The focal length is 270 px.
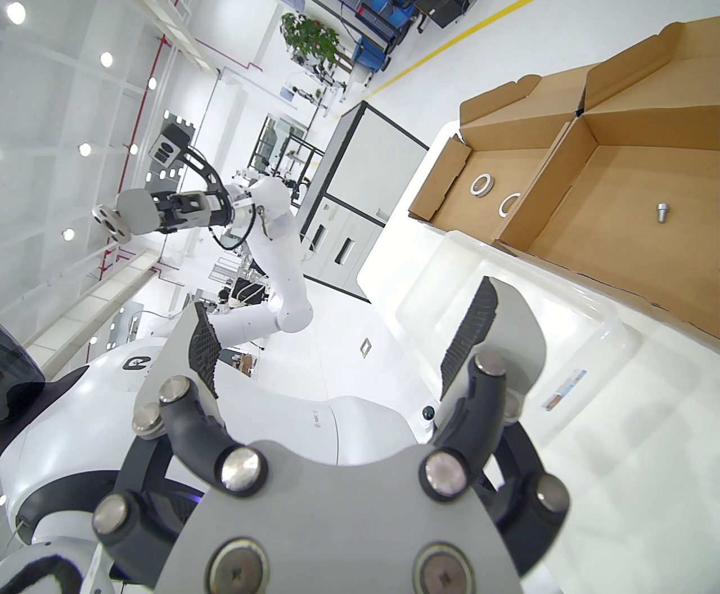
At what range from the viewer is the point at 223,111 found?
4.981 metres

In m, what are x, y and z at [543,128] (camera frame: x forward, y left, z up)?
(0.436, -0.348, 0.283)

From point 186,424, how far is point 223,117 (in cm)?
638.6

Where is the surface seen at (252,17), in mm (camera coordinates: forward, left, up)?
(4188, 1506, 4567)

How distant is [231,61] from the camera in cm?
463.3

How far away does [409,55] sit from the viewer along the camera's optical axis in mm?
3494

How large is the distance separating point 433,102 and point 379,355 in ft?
8.106

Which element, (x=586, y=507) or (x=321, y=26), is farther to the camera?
(x=321, y=26)

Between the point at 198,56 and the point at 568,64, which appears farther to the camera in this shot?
the point at 198,56

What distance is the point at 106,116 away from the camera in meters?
4.225

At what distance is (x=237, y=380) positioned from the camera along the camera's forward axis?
0.483 m

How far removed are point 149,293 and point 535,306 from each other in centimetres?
681.0

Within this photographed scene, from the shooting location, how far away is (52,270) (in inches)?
171.21

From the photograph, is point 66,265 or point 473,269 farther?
point 66,265

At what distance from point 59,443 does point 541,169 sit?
73.7 centimetres

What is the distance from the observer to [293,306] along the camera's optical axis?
65.8cm

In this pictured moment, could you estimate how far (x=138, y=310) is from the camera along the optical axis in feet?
18.176

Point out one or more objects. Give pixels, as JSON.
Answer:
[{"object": "rings", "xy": [483, 185]}]
